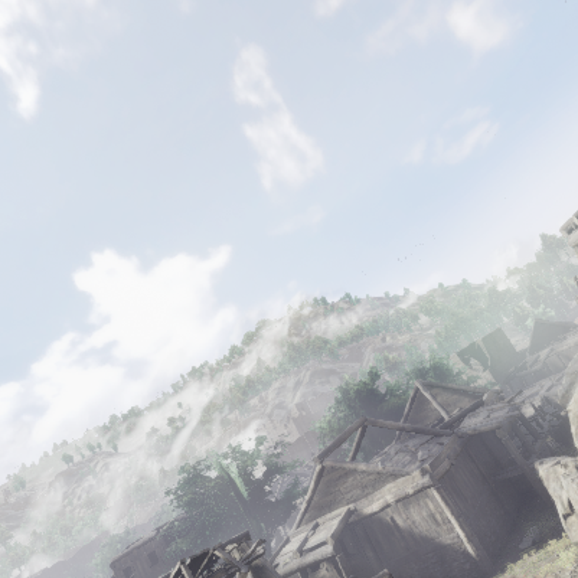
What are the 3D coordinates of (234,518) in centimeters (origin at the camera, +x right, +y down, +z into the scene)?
(-379, 1678, 3369)

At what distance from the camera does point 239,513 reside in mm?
33906

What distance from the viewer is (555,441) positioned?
106 feet

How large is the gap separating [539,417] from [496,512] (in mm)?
10892

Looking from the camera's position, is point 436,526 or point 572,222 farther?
point 436,526

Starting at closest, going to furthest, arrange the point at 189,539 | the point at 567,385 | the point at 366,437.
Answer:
the point at 567,385
the point at 189,539
the point at 366,437

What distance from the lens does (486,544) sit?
19172 millimetres

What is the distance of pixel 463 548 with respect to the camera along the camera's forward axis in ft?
61.0

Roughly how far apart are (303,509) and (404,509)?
5788 mm

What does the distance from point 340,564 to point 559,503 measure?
9584 mm

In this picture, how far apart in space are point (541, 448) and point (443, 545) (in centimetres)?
1006

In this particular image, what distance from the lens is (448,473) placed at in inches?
820

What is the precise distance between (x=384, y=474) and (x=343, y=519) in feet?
9.49

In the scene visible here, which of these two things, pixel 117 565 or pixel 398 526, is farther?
pixel 117 565

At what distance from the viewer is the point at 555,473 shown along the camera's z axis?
1780cm

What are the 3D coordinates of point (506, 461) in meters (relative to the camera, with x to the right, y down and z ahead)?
(12.88, 10.23, 25.58)

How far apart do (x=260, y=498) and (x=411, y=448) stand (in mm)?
16976

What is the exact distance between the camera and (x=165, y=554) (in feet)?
104

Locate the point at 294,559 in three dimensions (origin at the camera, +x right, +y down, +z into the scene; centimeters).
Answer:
(38, 1292, 2159)

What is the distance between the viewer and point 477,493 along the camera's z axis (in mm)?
21356

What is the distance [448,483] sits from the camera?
20.3 meters

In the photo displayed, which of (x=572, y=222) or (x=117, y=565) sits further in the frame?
(x=117, y=565)

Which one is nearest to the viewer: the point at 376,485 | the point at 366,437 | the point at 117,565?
the point at 376,485
